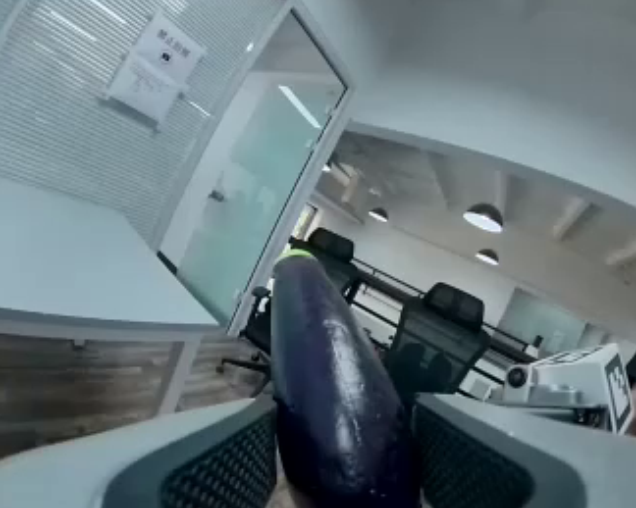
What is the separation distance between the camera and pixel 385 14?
2300 millimetres

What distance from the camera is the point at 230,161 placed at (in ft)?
9.562

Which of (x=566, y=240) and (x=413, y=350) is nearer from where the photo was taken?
(x=413, y=350)

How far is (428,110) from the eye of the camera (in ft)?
7.342

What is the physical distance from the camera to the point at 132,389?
1.466 metres

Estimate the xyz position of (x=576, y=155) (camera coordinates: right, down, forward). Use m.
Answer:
(1.830, -0.721, 1.603)

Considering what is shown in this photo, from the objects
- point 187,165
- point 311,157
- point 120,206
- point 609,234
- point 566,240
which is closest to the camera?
point 120,206

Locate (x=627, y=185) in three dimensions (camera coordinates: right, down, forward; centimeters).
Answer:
(211.8, -49.0, 138.7)

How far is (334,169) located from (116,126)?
15.486 ft

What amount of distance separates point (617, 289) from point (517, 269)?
101.21 inches

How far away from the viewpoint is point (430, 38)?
235.4cm

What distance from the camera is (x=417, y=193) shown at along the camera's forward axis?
6.699 metres

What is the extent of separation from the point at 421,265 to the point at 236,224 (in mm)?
4955

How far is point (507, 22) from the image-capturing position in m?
1.959

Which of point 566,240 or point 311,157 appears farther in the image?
point 566,240

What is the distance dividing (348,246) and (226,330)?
1.386 m

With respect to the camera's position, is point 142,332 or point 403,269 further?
point 403,269

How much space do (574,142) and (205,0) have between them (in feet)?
8.459

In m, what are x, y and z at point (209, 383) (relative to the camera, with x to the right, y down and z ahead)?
(-0.775, 0.900, 1.952)

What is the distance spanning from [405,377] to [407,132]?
1.896 meters

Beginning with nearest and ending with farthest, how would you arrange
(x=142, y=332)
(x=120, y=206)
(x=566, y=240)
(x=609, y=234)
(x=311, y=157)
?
(x=142, y=332)
(x=120, y=206)
(x=311, y=157)
(x=609, y=234)
(x=566, y=240)

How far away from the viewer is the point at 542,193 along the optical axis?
4.542 m

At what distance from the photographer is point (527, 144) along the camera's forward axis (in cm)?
180.1
